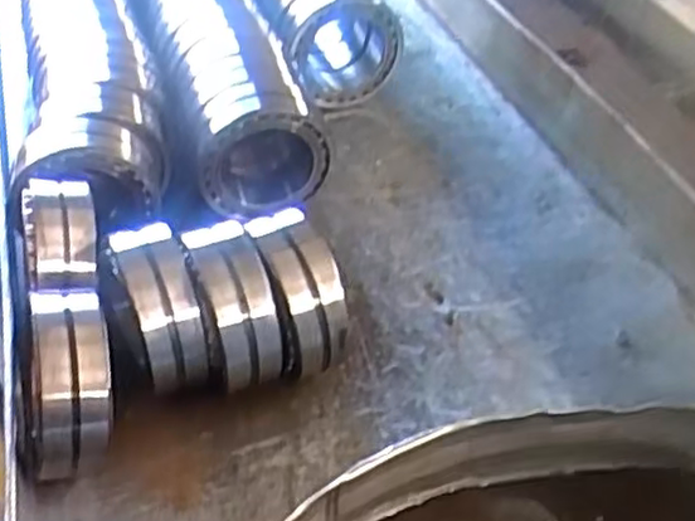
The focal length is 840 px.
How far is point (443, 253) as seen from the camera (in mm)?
988

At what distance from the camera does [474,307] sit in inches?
36.45

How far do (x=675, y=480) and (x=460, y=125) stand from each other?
69.6cm

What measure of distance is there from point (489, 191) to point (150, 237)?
0.46 metres

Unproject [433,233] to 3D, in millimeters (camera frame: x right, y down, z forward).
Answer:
(99, -31, 1011)

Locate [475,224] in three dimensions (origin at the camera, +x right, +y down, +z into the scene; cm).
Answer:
(14.7, -4.1, 101.4)

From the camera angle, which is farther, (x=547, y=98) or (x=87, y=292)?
(x=547, y=98)

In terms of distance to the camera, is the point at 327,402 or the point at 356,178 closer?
the point at 327,402

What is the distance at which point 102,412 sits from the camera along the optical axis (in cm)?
68.4

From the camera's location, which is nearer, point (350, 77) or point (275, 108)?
point (275, 108)

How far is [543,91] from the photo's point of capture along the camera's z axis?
111.2 cm

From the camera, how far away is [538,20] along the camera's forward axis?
4.661 feet

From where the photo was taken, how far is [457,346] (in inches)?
35.03

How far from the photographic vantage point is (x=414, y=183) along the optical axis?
1.06m

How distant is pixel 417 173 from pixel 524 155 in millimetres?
141

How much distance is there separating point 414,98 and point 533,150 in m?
0.19

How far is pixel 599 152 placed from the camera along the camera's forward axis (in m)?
1.04

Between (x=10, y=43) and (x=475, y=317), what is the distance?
965mm

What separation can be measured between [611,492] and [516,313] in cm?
36.8

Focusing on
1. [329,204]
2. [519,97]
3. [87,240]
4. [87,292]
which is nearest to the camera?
[87,292]

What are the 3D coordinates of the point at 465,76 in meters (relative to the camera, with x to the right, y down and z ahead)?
(0.168, -0.268, 1.266)

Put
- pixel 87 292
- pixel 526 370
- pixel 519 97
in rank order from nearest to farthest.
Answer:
pixel 87 292 < pixel 526 370 < pixel 519 97

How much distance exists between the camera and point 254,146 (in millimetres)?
1044
